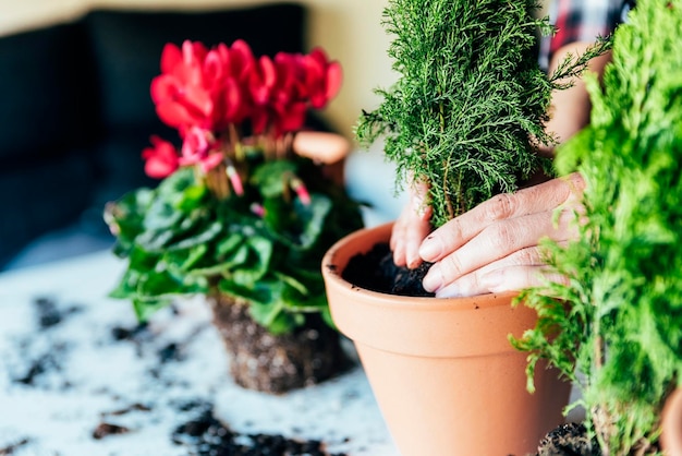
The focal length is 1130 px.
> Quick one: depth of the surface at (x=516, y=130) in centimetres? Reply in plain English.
The depth is 74.0 centimetres.
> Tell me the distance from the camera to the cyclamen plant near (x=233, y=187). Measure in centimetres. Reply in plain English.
99.0 centimetres from the camera.
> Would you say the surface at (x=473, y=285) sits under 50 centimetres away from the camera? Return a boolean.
false
